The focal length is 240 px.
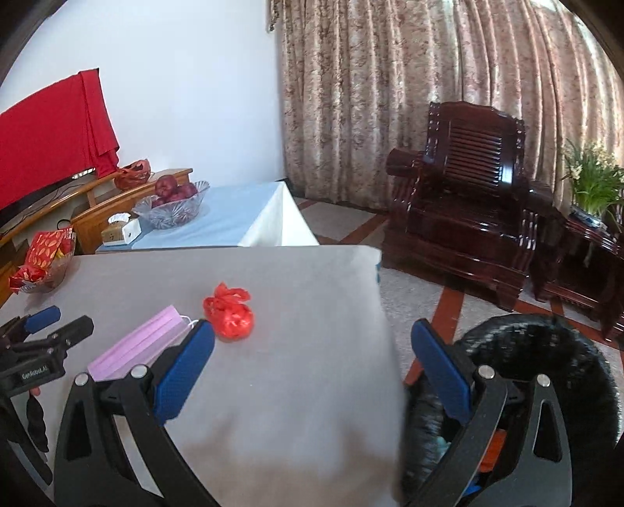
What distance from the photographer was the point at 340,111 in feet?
5.88

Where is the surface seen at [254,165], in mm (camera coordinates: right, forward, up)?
(-595, 2228, 913)

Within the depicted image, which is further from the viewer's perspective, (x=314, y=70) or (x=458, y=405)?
(x=314, y=70)

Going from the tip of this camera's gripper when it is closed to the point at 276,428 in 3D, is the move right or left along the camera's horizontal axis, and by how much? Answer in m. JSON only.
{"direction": "left", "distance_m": 0.036}

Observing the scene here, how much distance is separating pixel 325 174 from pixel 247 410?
2207 millimetres

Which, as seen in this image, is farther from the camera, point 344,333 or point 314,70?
point 314,70

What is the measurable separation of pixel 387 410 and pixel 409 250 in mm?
1052

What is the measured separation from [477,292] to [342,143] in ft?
5.30

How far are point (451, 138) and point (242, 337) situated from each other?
5.480ft

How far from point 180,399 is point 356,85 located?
215.3cm

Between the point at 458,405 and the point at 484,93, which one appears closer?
the point at 458,405

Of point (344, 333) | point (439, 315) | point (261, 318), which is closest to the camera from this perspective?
point (344, 333)

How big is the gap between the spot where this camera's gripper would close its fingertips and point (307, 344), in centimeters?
16.1

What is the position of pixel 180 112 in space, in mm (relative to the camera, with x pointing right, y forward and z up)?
(-1046, 1414, 1130)

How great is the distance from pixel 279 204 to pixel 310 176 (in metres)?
1.55

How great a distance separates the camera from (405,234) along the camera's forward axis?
1.13 m

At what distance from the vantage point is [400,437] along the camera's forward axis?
0.16m

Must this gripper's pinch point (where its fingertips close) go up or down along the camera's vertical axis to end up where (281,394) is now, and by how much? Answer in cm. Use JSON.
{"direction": "down", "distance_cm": 10.6}

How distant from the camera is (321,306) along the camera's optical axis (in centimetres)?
33.1

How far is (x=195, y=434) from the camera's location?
167mm

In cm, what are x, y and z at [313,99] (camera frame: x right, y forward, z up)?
(0.3, 183.3, 141.7)

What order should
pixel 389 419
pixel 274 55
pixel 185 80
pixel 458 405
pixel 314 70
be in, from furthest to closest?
1. pixel 274 55
2. pixel 314 70
3. pixel 185 80
4. pixel 389 419
5. pixel 458 405

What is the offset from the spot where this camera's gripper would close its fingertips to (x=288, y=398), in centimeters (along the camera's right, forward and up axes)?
(-2.7, 8.2, -10.8)

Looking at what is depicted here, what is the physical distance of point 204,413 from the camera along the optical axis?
0.621 ft

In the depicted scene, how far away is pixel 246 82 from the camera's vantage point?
69.78 inches

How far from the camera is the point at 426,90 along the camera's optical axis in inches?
51.25

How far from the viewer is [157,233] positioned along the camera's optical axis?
594 millimetres
